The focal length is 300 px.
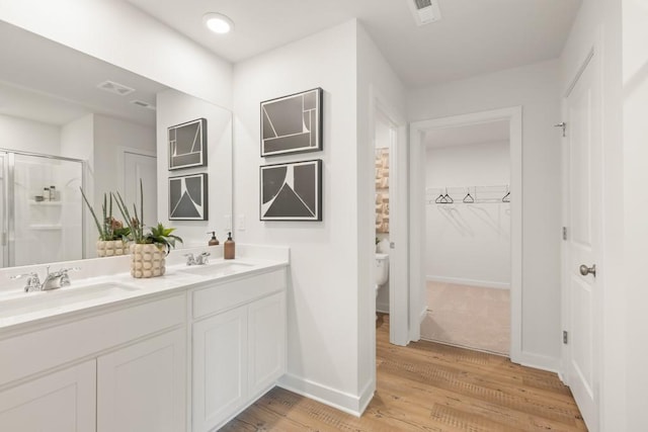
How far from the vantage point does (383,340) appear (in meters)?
3.01

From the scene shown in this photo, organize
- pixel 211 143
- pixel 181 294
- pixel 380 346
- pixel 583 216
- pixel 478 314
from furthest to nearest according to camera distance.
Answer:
1. pixel 478 314
2. pixel 380 346
3. pixel 211 143
4. pixel 583 216
5. pixel 181 294

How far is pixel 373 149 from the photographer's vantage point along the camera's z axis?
2.12 m

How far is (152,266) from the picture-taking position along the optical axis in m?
1.68

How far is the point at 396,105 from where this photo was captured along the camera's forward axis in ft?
8.75

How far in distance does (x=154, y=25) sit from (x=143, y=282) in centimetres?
159

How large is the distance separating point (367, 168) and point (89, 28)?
68.6 inches

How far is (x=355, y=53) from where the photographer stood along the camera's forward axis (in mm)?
1895

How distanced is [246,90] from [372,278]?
1.76 meters

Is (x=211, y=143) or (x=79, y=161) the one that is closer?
(x=79, y=161)

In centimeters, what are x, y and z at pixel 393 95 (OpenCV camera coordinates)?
(60, -104, 259)

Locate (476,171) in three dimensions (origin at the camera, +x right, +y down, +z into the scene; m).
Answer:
(2.64, -0.77, 5.18)

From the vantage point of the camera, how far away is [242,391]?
5.81 ft

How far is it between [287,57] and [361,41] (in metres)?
0.56

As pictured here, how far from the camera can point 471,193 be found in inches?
205

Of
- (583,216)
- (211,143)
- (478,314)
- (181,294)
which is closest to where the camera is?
(181,294)

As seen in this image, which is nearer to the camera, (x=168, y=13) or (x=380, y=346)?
(x=168, y=13)

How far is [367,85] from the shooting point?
205 centimetres

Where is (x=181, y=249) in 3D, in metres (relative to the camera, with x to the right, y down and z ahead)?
(-1.02, 0.24, 2.13)

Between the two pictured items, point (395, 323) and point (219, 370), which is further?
point (395, 323)

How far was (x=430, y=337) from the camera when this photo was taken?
3.06 metres

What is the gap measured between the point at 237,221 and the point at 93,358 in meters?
1.38

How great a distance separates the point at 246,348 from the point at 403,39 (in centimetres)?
234
